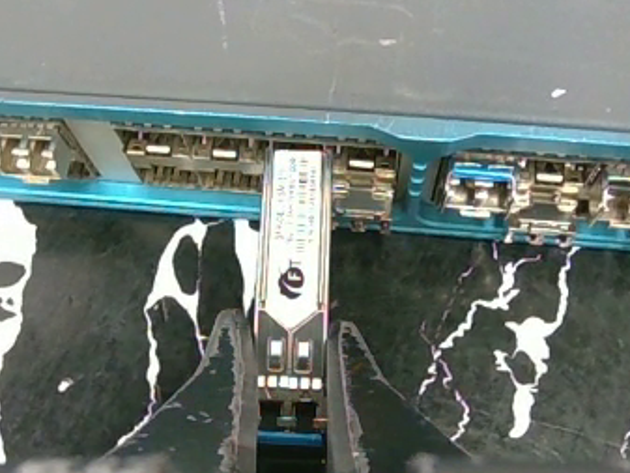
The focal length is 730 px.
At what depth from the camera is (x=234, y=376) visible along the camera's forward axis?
0.109m

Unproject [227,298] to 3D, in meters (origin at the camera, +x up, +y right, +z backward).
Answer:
(-0.014, -0.020, -0.166)

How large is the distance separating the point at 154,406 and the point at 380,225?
63mm

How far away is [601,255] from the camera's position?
0.166 meters

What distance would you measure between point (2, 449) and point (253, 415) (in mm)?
84

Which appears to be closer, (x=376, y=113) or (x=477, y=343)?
(x=376, y=113)

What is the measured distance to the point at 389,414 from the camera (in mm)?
95

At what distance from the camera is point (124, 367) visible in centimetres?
16.1

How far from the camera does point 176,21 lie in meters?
0.144

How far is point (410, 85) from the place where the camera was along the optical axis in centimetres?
13.6

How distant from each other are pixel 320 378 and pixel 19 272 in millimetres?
84

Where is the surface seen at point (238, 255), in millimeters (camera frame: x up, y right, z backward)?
(-4, -18, -170)

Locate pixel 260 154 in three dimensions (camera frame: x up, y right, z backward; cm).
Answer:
(1.7, -1.1, -15.2)

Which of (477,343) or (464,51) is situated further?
(477,343)

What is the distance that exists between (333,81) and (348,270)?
4.8 centimetres

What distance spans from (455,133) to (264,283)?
0.044 m

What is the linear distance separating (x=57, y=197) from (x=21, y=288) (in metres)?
0.023

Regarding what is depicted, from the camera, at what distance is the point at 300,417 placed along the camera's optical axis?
5.19 inches

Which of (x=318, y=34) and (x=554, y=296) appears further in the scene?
(x=554, y=296)

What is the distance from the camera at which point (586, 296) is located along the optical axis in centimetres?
16.2

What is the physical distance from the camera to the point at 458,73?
13.6 centimetres
